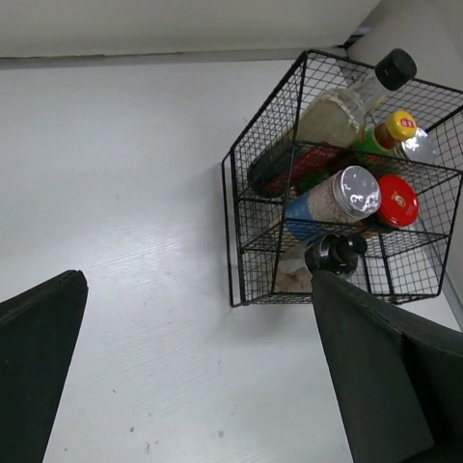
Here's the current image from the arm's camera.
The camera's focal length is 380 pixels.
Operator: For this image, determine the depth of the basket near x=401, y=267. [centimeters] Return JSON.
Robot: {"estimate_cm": 64.7}
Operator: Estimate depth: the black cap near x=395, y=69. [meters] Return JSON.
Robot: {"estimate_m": 0.331}
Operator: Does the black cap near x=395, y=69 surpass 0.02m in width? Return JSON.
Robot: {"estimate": true}
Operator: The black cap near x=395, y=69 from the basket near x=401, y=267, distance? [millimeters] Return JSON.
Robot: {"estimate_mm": 409}
